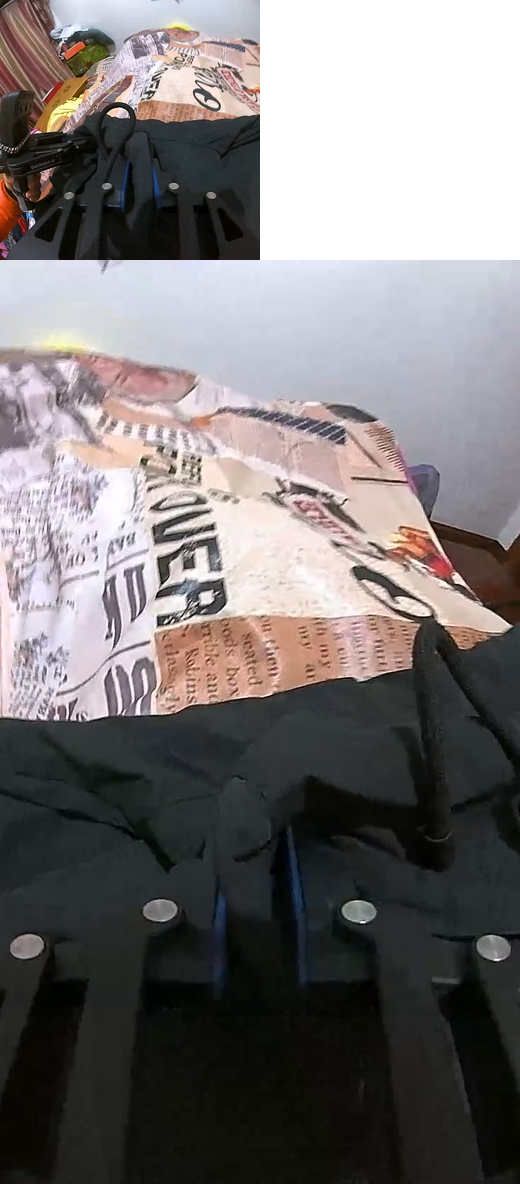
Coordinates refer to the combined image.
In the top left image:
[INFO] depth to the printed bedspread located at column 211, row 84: 0.203 m
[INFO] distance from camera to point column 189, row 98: 0.204 m
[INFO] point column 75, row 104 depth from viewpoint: 0.510 m
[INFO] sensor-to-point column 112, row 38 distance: 1.307 m
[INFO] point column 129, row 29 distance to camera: 1.106 m
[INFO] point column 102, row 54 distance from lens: 1.441 m
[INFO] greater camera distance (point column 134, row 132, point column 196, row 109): Point column 196, row 109
